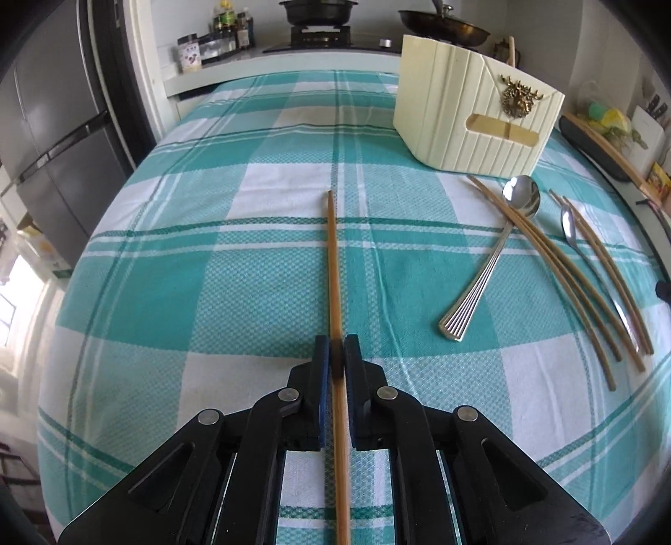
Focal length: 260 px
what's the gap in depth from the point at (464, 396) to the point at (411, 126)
Approx. 0.113 meters
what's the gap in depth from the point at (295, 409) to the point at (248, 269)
Approx. 0.084 meters
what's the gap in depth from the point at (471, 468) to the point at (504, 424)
Approx. 0.057 meters
